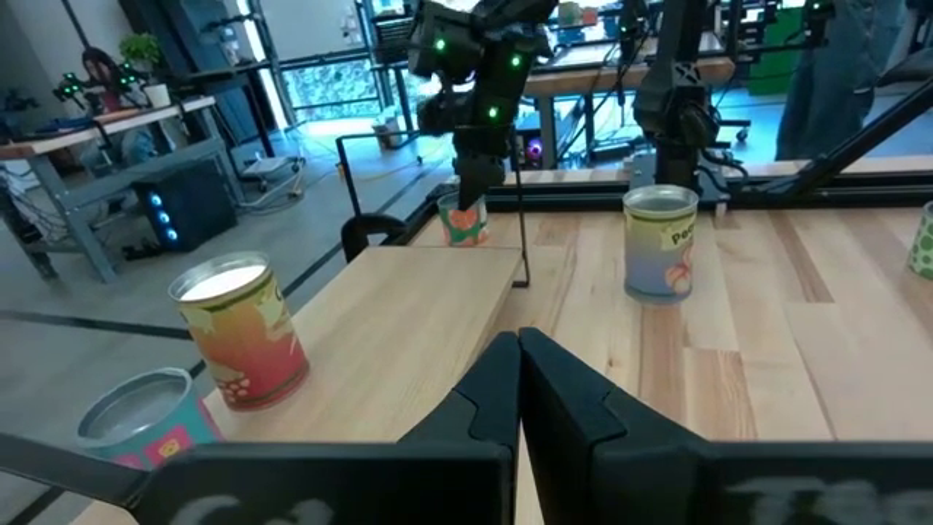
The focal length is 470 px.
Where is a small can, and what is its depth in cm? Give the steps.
Location: (659, 204)
Edge pixels: (661, 185), (661, 302)
Apparent size = 302 - 185 = 117 px
True size ~ 11.5 cm
Depth = focal length * true size / apparent size = 470 * 11.5 / 117 = 46.2 cm
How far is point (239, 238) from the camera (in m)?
3.070
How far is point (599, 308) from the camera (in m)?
0.478
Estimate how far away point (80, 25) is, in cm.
345.0
